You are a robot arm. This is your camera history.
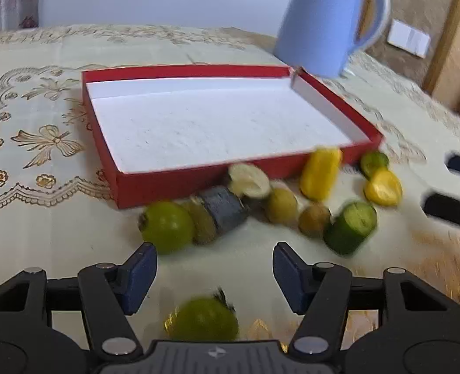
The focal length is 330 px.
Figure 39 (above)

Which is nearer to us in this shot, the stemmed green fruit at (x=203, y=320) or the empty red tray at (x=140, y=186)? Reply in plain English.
The stemmed green fruit is closer to the camera.

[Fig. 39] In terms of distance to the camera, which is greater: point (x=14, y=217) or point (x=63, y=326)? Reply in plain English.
Looks like point (x=14, y=217).

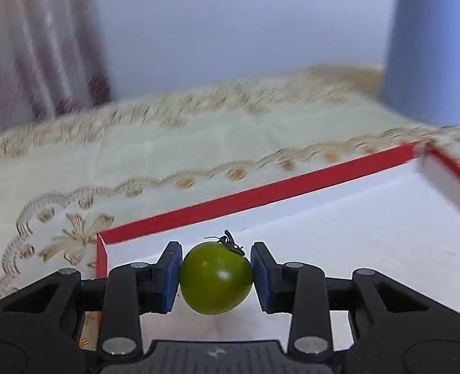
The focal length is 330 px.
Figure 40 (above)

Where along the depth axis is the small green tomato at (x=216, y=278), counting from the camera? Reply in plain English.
I'd estimate 12.8cm.

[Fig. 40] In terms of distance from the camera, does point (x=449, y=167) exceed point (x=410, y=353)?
yep

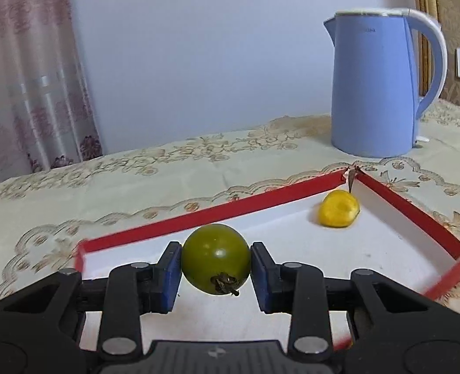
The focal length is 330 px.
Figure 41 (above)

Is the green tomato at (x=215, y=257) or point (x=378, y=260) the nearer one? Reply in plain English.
It looks like the green tomato at (x=215, y=257) is nearer.

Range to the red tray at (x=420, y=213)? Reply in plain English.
Roughly 27.8cm from the viewpoint.

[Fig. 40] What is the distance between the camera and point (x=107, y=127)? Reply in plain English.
I'd say 44.1cm.

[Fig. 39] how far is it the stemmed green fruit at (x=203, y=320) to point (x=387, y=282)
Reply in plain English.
9.6cm

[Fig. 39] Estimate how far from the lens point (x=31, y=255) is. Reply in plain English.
18.2cm or so.

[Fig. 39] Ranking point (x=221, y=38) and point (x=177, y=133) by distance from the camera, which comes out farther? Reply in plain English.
point (x=221, y=38)

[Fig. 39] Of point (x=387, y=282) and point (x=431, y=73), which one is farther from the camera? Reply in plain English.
The farther one is point (x=431, y=73).

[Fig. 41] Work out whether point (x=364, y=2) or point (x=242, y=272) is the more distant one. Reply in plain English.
That would be point (x=364, y=2).

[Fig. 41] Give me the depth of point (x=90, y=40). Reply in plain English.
111.3cm, roughly.

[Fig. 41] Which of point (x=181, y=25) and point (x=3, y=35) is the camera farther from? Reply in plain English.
My answer is point (x=181, y=25).

